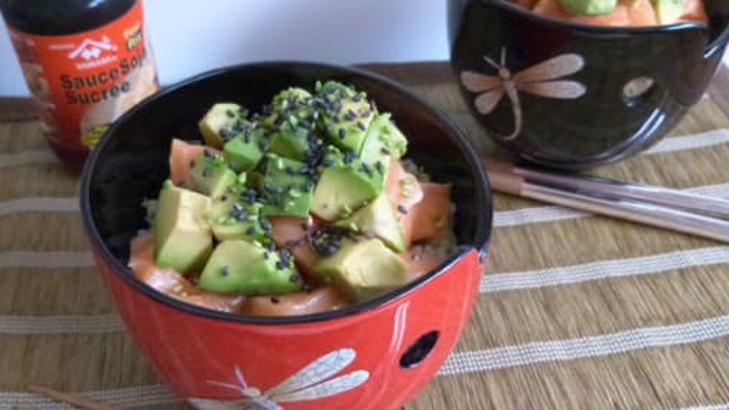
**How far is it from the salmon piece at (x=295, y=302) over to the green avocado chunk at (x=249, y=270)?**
0.7in.

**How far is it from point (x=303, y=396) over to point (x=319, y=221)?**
2.3in.

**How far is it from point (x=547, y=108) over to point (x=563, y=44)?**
1.4in.

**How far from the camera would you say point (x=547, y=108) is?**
18.4in.

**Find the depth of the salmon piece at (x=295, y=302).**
14.4in.

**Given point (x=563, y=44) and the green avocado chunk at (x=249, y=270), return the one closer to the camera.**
The green avocado chunk at (x=249, y=270).

